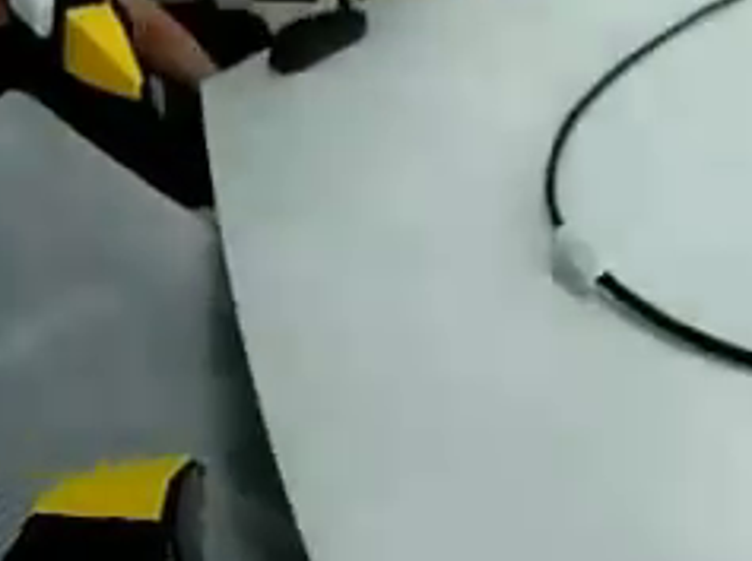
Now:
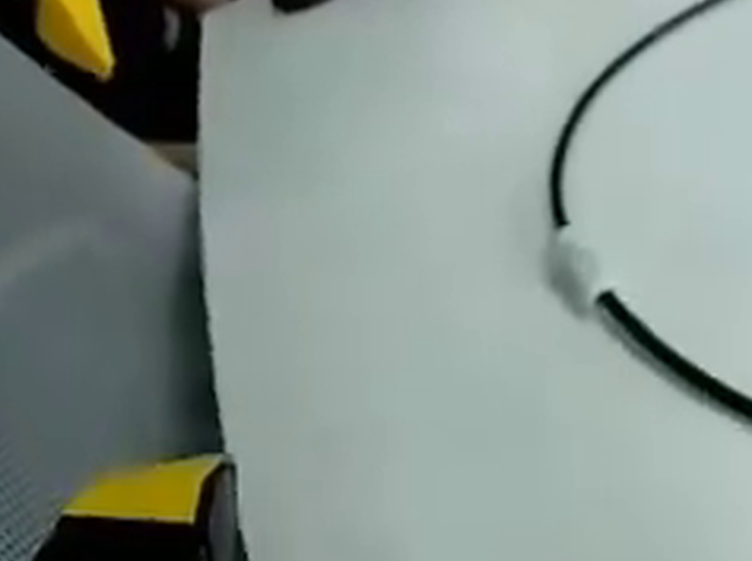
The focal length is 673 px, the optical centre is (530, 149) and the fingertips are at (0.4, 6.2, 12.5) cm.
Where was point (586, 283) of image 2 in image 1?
[585, 270]
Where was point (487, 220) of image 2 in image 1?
[492, 226]
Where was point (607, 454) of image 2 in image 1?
[617, 411]
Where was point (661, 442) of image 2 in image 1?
[664, 401]
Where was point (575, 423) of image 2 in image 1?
[586, 388]
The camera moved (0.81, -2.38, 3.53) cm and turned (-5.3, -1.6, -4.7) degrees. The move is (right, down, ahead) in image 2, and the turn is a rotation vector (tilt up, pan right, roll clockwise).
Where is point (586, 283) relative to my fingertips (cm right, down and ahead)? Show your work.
In image 1: (585, 270)
Lens distortion: small
Without the rotation = (585, 270) rotated by (5.3, 1.6, 4.7) degrees = (596, 212)
Disparity in y = 212 - 283 = -71 px
Pixels from centre = 212 - 149 = 63 px
Depth = (focal length * move down - pixels from centre * move ahead) / disparity = (673 * (-2.38) - 63 * 3.53) / (-71) = (-1601.74 - 222.39) / (-71) = -1824.13 / (-71) = 25.7 cm
Right of the camera = (x - centre x) * depth / focal length = (586 - 530) * 25.7 / 673 = 2.1 cm
Down from the camera = (y - centre y) * depth / focal length = (283 - 149) * 25.7 / 673 = 5.1 cm
Offset = (right, down, depth) - fingertips = (2.1, 5.1, 25.7) - (0.4, 6.2, 12.5) = (1.7, -1.1, 13.2) cm
Would closing now pinch that exact spot? no
